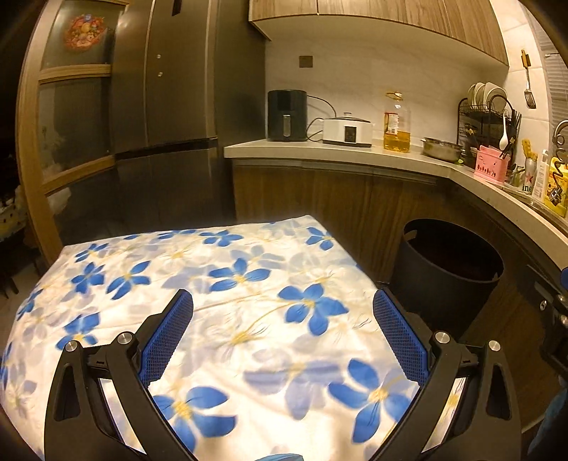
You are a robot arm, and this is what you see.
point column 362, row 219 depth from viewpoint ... 0.903 m.
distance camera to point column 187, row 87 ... 0.686 m.
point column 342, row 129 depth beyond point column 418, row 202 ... 0.159 m.
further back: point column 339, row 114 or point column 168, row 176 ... Point column 339, row 114.
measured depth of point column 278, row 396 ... 0.180 m.
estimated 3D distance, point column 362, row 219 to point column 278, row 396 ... 0.834 m.
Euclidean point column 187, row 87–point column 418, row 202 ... 1.076 m.
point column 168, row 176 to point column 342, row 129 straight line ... 0.859 m.
